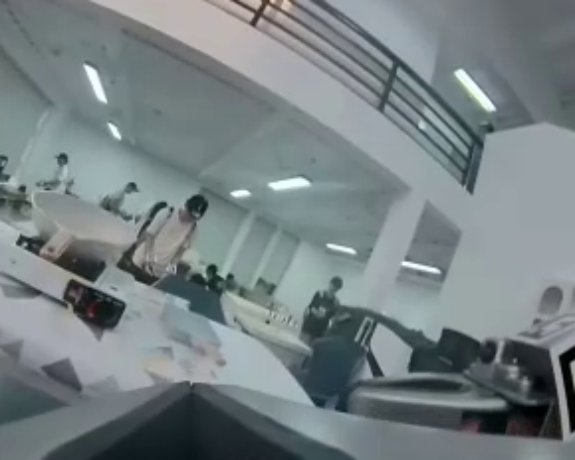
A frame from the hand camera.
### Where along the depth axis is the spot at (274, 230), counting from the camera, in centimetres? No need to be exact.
568 cm

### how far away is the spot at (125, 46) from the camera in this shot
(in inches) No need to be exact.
108 in

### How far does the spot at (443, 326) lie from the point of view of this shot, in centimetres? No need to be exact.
313 cm

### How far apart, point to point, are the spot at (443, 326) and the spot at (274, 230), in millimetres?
3339 mm

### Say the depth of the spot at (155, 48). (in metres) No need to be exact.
2.65 m

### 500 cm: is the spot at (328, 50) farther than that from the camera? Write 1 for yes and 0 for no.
0

